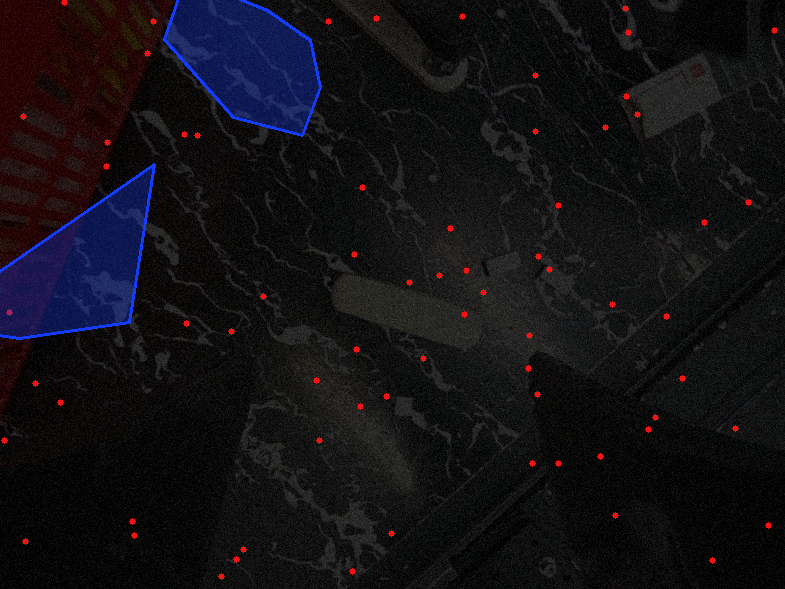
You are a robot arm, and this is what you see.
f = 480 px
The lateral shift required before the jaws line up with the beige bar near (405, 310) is 9 millimeters to the right.
